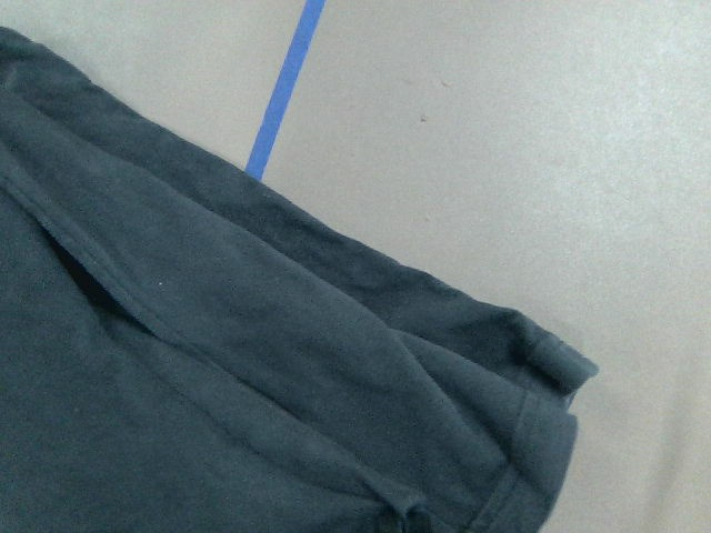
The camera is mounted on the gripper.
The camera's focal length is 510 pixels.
| the surface at (227, 321) z distance from camera | 225 mm |
| dist the surface at (477, 518) to the surface at (428, 338) | 74 mm |
| distance from camera to the surface at (650, 108) | 250 mm |
